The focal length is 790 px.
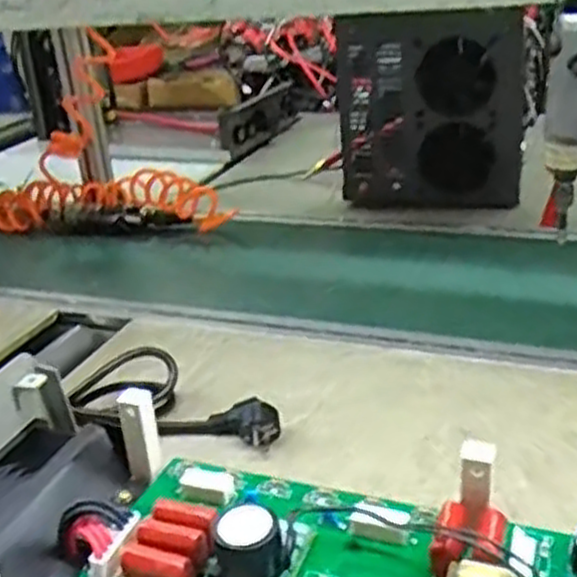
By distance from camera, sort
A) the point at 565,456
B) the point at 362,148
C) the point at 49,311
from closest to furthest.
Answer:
1. the point at 565,456
2. the point at 49,311
3. the point at 362,148

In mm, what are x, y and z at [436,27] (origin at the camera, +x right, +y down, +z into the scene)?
(217, -383, 1142)

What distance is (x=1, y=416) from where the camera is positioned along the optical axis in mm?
388

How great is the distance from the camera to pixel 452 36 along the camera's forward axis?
114.0 centimetres

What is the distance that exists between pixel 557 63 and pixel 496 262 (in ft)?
1.334

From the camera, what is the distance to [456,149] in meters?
1.196

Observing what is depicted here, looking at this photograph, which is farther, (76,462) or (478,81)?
(478,81)

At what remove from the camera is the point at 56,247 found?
128.4cm

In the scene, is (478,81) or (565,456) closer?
(565,456)

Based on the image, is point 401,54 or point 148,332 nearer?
point 148,332

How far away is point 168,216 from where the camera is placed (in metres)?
1.240

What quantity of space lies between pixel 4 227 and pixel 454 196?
2.386 ft

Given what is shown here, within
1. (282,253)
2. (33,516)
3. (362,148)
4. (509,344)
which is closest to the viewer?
(33,516)

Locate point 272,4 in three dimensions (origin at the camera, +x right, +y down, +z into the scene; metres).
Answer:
(-0.016, -0.280, 0.769)

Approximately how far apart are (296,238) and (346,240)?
0.074 metres

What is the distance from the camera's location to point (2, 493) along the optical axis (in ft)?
1.204

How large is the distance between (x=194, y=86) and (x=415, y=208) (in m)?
0.967

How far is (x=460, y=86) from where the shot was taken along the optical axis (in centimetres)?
116.7

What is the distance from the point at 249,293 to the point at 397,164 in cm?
36.2

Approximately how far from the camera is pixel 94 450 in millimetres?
390

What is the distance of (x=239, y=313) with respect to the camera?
0.980 m

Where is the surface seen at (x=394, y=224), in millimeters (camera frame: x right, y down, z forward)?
(162, -98, 1206)

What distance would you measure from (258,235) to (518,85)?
1.438 ft
